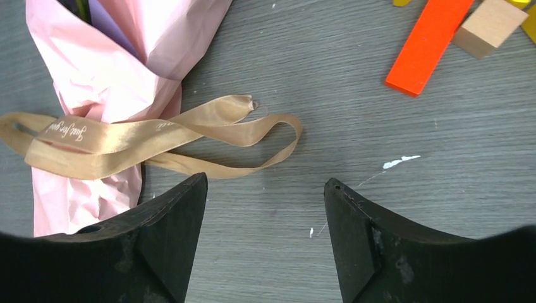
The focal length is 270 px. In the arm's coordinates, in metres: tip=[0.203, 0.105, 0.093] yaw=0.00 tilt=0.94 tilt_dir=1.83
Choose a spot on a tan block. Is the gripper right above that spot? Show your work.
Tan block: pixel (495, 19)
Spot straight below the gripper: (299, 174)
Gap right in the image ≈ 0.128 m
Gap up in the image ≈ 0.099 m
Image right, in the arm's axes = (cos(yaw), sin(yaw)) = (cos(0.00), sin(0.00)) = (1.000, 0.000)
Image up, in the arm's axes = (-sin(yaw), cos(yaw)) = (0.000, 1.000)
Move = gap right × image right + gap up × image up = 0.128 × (1.000, 0.000) + 0.099 × (0.000, 1.000) = (0.128, 0.099) m
Target = tip + move = (0.203, 0.105) + (0.128, 0.099) = (0.331, 0.204) m
Length of the move = √(0.128² + 0.099²) = 0.162 m
Lined up (within 0.02 m)? 0.162 ≥ 0.02, so no
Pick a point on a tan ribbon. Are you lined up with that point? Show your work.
Tan ribbon: pixel (83, 148)
Spot straight below the gripper: (299, 174)
Gap right in the image ≈ -0.158 m
Gap up in the image ≈ 0.020 m
Image right, in the arm's axes = (cos(yaw), sin(yaw)) = (cos(0.00), sin(0.00)) = (1.000, 0.000)
Image up, in the arm's axes = (-sin(yaw), cos(yaw)) = (0.000, 1.000)
Move = gap right × image right + gap up × image up = -0.158 × (1.000, 0.000) + 0.020 × (0.000, 1.000) = (-0.158, 0.020) m
Target = tip + move = (0.203, 0.105) + (-0.158, 0.020) = (0.045, 0.125) m
Length of the move = √((-0.158)² + 0.020²) = 0.159 m
Lined up (within 0.02 m)? 0.159 ≥ 0.02, so no
